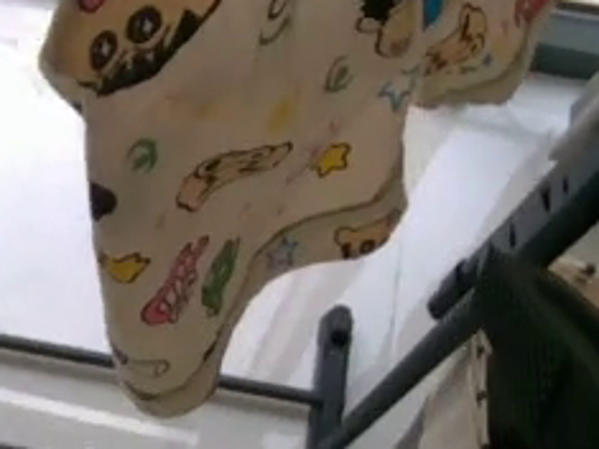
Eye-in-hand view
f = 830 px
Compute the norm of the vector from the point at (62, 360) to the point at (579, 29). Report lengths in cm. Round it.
104
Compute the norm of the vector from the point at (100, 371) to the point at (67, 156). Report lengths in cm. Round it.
34
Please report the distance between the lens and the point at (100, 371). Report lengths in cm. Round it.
108
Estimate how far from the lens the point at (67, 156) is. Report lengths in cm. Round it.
121
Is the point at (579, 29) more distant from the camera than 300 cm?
no
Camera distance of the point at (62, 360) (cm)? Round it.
108
